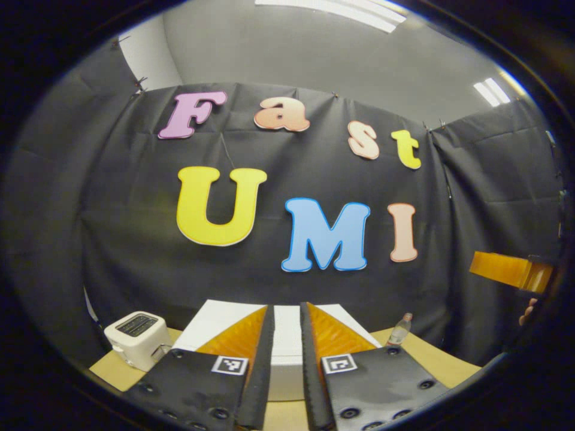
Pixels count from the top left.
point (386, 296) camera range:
73.7 centimetres.
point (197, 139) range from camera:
70.7 centimetres.
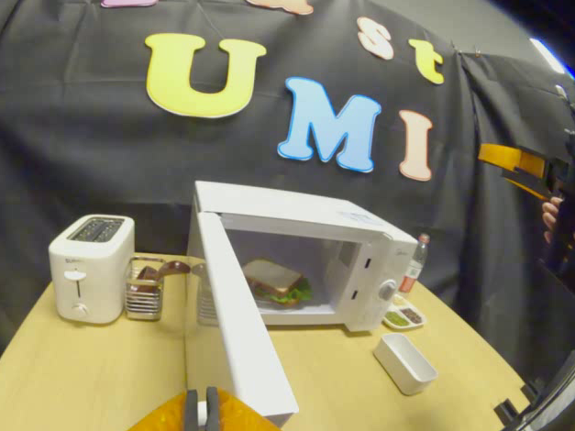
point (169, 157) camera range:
74.5 centimetres.
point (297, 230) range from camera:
51.2 centimetres.
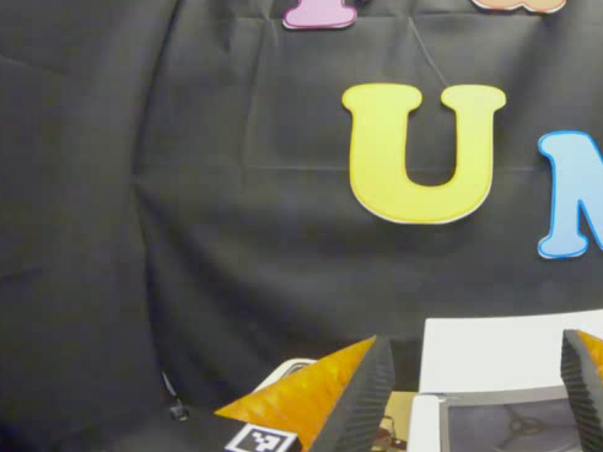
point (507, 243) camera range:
74.4 centimetres.
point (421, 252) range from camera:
78.7 centimetres.
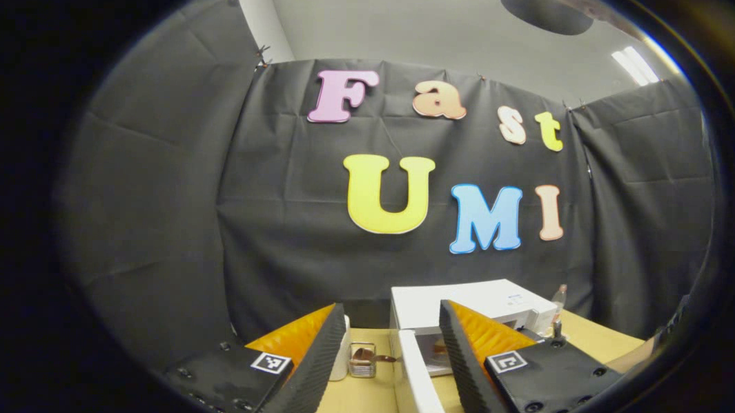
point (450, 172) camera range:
87.6 centimetres.
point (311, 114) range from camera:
87.0 centimetres.
